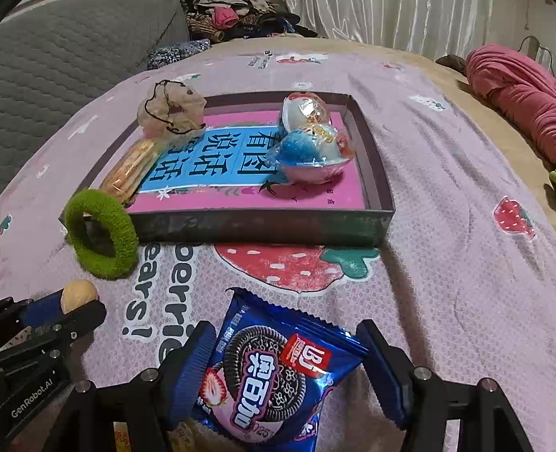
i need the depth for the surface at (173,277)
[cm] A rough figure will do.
Roughly 16 centimetres from the viewpoint.
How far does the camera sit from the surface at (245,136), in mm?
Roughly 276 millimetres from the viewpoint.
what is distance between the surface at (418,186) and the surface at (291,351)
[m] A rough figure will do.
roughly 0.19 metres
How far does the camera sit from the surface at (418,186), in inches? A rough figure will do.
Somewhere near 8 inches.
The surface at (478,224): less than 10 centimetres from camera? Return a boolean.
false
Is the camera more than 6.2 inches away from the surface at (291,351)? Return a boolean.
false
